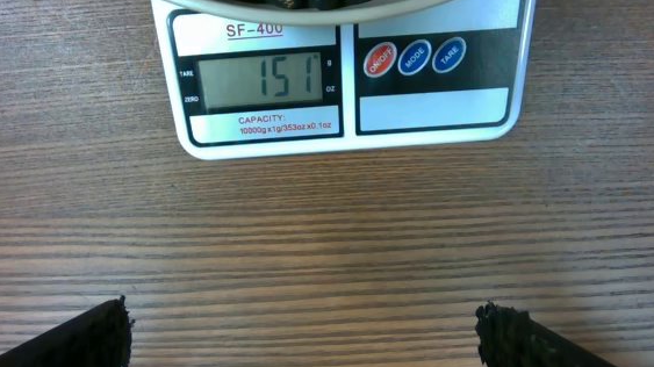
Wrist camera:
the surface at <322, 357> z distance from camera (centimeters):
21.6
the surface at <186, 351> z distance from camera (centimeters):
21.1
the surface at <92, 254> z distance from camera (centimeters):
19.3
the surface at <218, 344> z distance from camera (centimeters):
21.1
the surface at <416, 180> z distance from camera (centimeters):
19.2
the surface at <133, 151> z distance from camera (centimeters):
18.1
